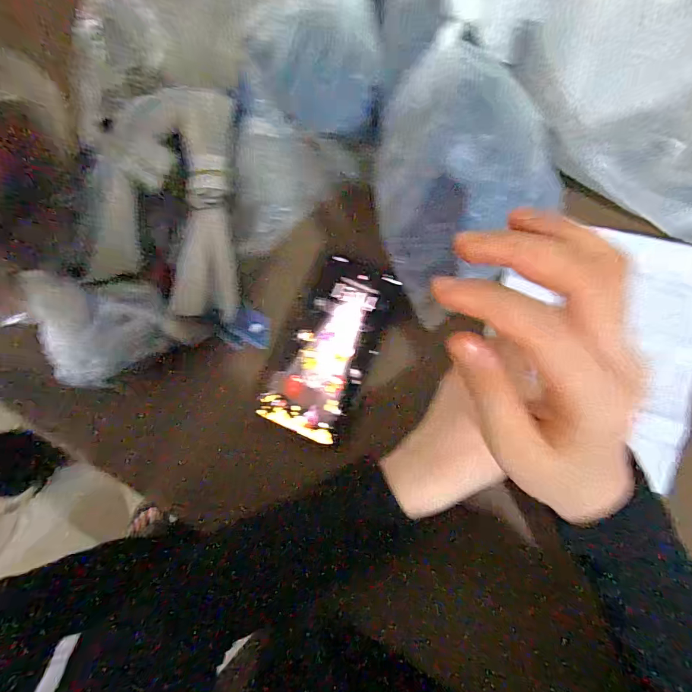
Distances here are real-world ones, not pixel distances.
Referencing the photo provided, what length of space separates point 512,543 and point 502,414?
7.39 inches

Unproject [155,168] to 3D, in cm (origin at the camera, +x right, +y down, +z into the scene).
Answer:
(-15.3, -14.0, 33.7)

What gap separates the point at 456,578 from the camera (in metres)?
0.299

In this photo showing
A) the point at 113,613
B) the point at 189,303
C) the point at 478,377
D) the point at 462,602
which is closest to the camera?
the point at 478,377

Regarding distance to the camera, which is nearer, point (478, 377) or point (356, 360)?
point (478, 377)

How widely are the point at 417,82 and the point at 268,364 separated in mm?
236

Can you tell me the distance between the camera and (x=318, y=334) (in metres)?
0.348

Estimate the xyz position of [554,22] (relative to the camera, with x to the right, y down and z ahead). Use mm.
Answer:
(128, -197, 260)

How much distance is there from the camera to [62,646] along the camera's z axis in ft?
0.777

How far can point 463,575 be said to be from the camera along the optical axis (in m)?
0.298

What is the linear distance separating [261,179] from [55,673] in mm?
364

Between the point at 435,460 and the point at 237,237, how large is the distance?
0.240 meters

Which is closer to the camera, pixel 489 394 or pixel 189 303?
pixel 489 394

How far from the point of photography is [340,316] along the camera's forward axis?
35.1 cm

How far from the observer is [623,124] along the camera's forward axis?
0.270 meters

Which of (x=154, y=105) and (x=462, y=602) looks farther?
(x=154, y=105)

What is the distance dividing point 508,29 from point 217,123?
22.6cm

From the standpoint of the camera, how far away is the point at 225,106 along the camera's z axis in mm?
354

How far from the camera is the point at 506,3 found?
0.261 meters

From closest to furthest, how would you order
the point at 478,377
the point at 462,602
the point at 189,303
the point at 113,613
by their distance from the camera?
the point at 478,377, the point at 113,613, the point at 462,602, the point at 189,303

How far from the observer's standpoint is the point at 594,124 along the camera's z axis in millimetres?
275

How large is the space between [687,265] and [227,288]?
0.370m

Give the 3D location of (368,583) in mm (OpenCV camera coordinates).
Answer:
(18, 186, 302)
